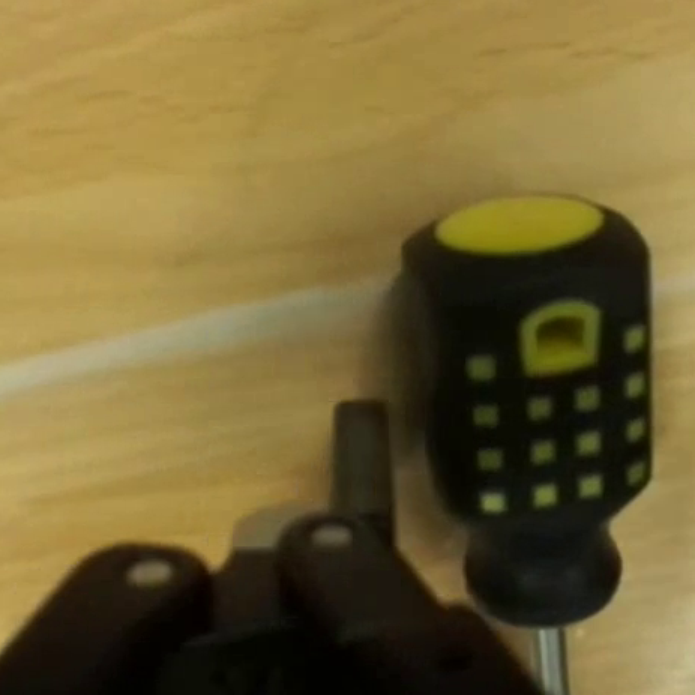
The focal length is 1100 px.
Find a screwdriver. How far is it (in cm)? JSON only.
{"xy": [524, 270], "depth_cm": 15.6}
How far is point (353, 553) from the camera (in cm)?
12.0
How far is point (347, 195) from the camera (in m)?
0.178
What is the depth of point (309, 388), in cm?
18.8
